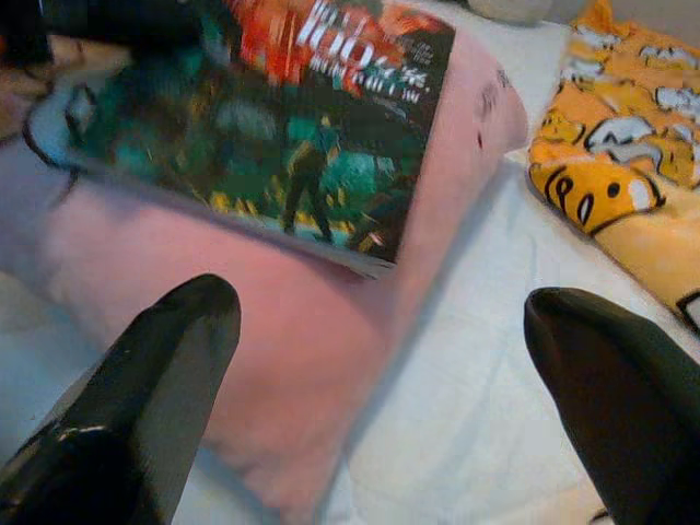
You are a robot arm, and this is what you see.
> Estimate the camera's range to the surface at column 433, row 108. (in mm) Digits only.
244
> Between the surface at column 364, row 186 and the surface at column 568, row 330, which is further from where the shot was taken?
surface at column 364, row 186
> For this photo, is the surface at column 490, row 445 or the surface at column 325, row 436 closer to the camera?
surface at column 325, row 436
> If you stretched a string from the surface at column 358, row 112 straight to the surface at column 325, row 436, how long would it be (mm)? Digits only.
155
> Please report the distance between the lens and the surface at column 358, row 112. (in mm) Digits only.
225
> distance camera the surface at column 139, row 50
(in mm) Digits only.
211
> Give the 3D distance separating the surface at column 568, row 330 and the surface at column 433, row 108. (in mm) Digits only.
186
